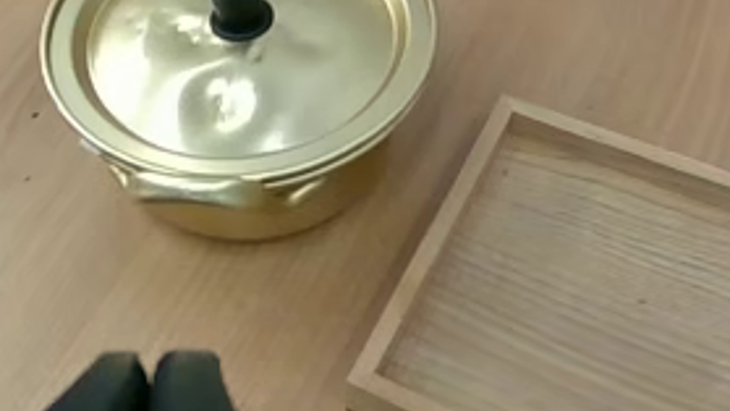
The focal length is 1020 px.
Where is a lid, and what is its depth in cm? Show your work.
Location: (242, 37)
Endpoints: (43, 36), (433, 36)
Apparent span = 433 - 43 = 390 px
Actual span ~ 16.9 cm
Distance = focal length * actual span / apparent span = 1020 * 16.9 / 390 = 44.2 cm
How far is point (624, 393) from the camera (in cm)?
38.6
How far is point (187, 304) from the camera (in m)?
0.44
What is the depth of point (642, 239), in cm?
42.8
